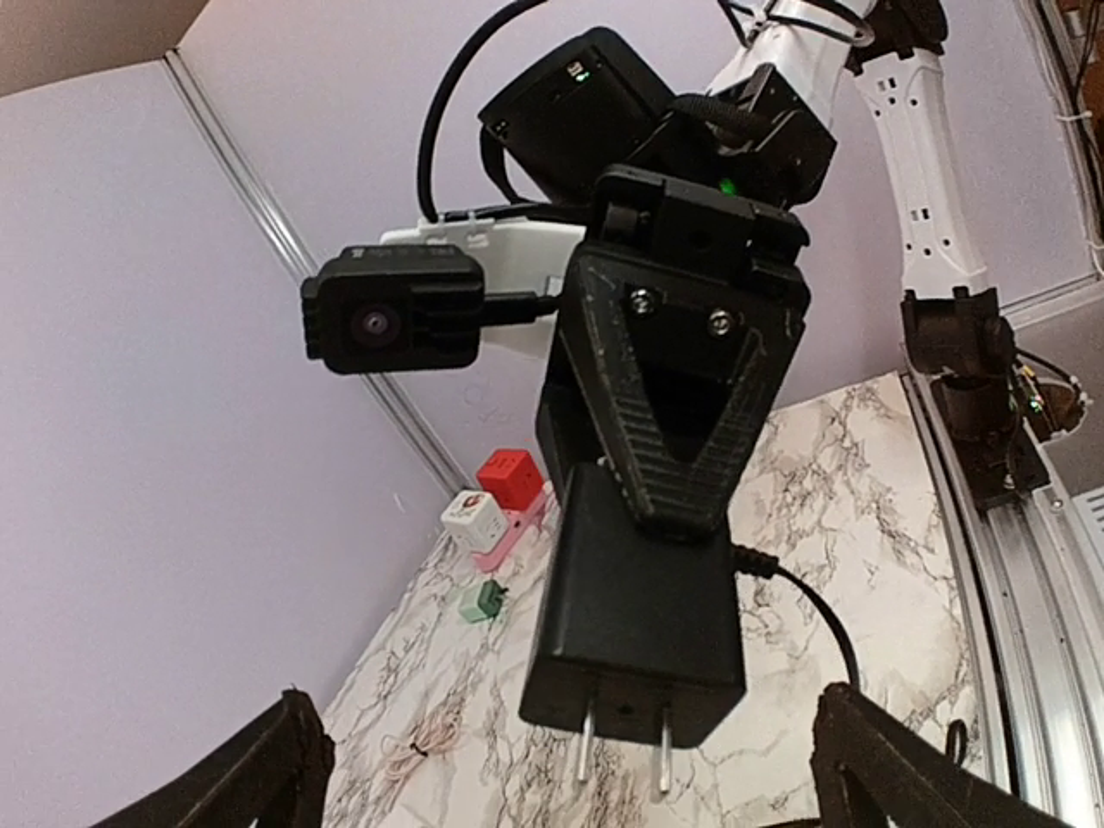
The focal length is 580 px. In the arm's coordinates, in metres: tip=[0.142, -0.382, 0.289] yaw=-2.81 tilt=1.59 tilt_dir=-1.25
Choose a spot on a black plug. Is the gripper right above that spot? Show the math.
Black plug: pixel (639, 646)
Spot straight below the gripper: (568, 729)
Offset right in the picture ≈ 0.019 m
Offset up in the picture ≈ 0.003 m
Picture right, in the arm's axes = (cos(yaw), sin(yaw)) = (cos(-2.81), sin(-2.81)) = (-0.946, -0.326)
Picture up, in the arm's axes = (-sin(yaw), cos(yaw)) = (0.326, -0.946)
Move = offset right * picture right + offset up * picture up = 0.019 * (-0.946, -0.326) + 0.003 * (0.326, -0.946) = (-0.017, -0.009) m
Goal = tip + move = (0.142, -0.382) + (-0.017, -0.009) = (0.125, -0.391) m
Length of the move = sqrt((-0.017)^2 + (-0.009)^2) = 0.019 m
Lined up (within 0.02 m)? 0.019 < 0.02, so yes
